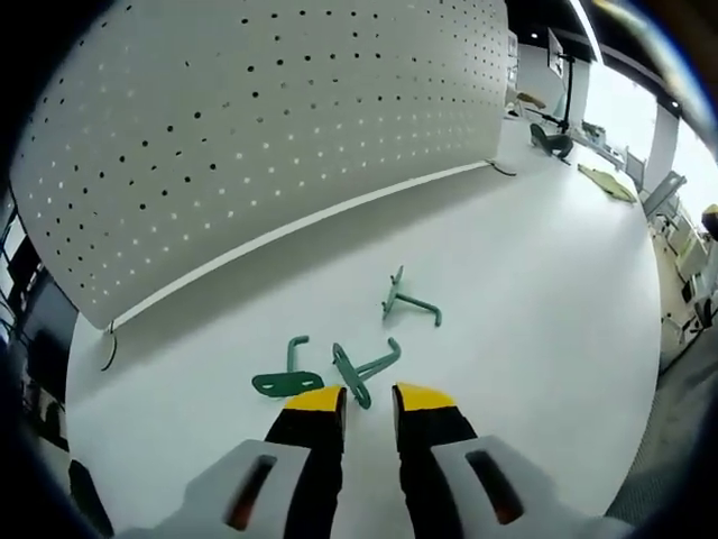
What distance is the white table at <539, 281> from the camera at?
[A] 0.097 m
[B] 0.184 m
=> B
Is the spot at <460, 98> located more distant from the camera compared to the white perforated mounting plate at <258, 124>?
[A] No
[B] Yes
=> B
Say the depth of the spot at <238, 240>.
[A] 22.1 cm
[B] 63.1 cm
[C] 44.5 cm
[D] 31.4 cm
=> A
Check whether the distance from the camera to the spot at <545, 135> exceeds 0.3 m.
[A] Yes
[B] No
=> A
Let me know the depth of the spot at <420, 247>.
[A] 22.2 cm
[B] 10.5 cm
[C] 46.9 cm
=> A
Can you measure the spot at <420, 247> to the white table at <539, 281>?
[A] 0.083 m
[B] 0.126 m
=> B
